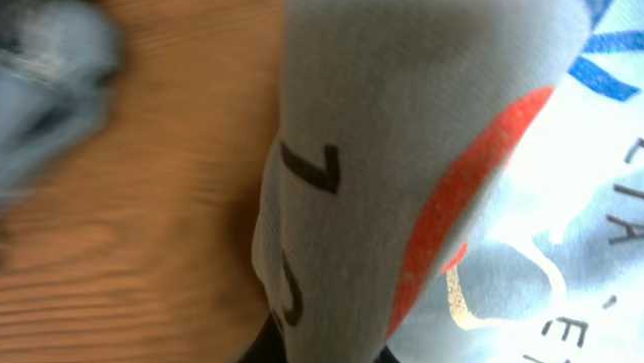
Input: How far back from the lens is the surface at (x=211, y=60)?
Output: Approx. 14.8 cm
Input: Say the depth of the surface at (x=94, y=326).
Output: Approx. 17.7 cm
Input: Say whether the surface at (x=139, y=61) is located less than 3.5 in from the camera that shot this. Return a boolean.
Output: False
